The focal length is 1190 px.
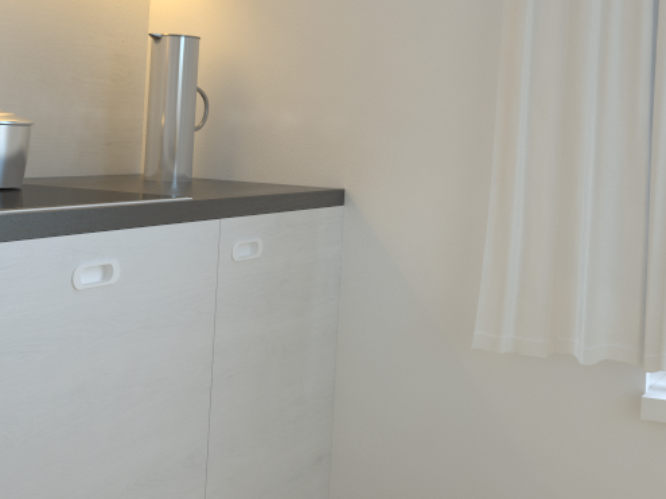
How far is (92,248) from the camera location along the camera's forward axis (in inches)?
79.7

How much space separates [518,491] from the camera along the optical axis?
111 inches

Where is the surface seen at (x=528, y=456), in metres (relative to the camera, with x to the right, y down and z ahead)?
(0.45, 0.48, 2.80)

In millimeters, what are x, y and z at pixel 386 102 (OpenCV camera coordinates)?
(130, -355, 2875)

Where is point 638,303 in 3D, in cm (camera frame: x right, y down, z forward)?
(66, 12, 257)

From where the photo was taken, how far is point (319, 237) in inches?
111

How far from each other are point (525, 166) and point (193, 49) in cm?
85

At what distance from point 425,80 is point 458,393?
748 mm

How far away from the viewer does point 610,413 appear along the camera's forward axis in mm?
2709

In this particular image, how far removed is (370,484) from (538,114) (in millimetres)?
994

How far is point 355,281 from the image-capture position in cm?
295

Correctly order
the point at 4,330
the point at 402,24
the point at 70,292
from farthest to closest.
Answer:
the point at 402,24, the point at 70,292, the point at 4,330

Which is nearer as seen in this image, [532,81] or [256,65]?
[532,81]

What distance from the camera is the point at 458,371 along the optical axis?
9.36 feet

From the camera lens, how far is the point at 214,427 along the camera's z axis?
2.47 meters

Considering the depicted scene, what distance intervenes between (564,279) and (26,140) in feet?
3.82

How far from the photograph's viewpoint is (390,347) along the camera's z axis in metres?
2.92

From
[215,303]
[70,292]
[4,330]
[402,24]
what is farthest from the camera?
[402,24]

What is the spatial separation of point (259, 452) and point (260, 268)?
1.32 feet

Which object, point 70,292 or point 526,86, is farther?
point 526,86

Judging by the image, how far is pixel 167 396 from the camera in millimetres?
2290

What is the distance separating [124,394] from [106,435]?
0.25 feet

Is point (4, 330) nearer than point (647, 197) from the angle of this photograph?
Yes
